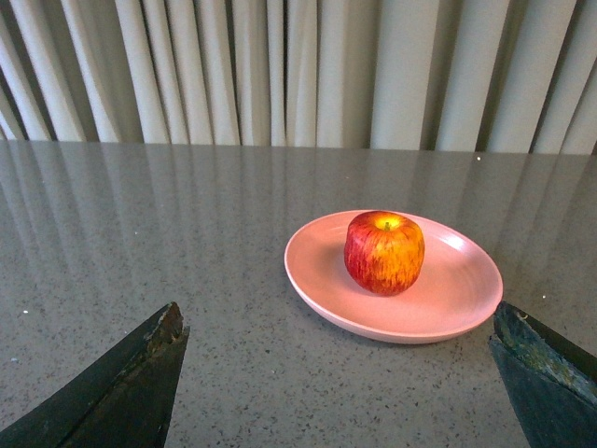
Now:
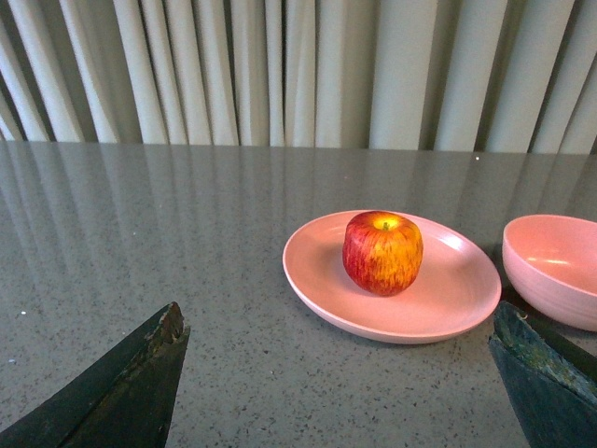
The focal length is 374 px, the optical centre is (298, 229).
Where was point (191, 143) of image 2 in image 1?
[192, 142]
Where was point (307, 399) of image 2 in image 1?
[309, 399]
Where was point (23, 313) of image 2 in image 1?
[25, 312]
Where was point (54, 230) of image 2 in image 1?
[56, 229]
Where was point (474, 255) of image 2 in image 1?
[475, 255]
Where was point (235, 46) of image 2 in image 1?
[237, 46]
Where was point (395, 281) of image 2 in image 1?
[397, 281]
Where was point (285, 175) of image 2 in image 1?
[287, 174]
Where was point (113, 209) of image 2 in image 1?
[114, 208]
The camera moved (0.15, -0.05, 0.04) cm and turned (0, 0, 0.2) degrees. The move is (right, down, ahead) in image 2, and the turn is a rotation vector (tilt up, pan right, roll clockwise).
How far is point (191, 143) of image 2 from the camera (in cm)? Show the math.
Same point in image 1: (192, 142)
Lens distortion: small
Corrected for the turn = (192, 142) rotated by (0, 0, -0.2) degrees = (192, 142)
Parallax in x = 192 − 191 = 1 px, too small to triangulate
Depth by eye ≈ 72.9 cm
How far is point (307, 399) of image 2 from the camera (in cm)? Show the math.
Same point in image 1: (309, 399)
Lens distortion: small
Corrected for the turn = (309, 399) rotated by (0, 0, -0.2) degrees = (310, 399)
Parallax in x = 310 − 307 = 3 px, too small to triangulate
Depth by eye ≈ 24.3 cm
